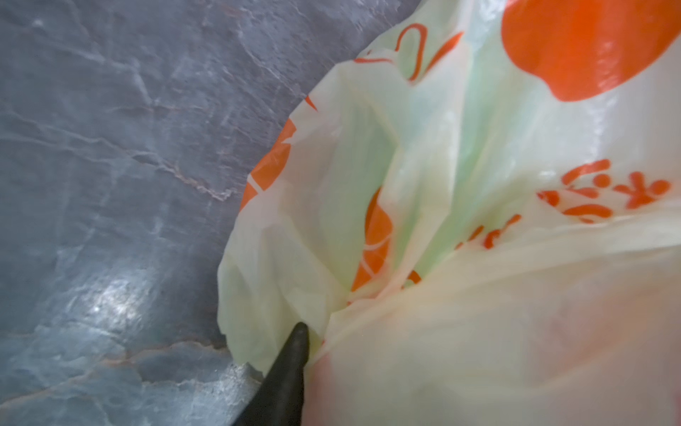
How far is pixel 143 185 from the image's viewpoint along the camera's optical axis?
89mm

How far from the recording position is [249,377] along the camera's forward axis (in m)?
0.107

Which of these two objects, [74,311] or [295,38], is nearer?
[74,311]

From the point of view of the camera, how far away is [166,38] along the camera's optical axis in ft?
0.297

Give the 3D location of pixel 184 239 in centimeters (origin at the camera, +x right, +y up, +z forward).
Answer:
(-6.2, -1.3, 9.5)

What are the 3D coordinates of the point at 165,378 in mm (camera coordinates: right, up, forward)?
(-69, -65, 94)

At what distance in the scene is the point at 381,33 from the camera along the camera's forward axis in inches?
5.07

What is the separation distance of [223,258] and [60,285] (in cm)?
5.0

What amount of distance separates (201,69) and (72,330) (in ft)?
0.326

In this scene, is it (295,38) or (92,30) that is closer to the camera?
(92,30)

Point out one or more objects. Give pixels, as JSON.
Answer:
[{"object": "bag", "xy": [442, 185]}]

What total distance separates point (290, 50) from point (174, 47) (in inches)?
1.82

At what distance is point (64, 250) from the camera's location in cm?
8.1

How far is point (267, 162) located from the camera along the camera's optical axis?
107 mm

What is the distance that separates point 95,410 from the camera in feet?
0.280

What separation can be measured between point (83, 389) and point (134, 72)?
10.7 centimetres

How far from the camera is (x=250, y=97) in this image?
104mm
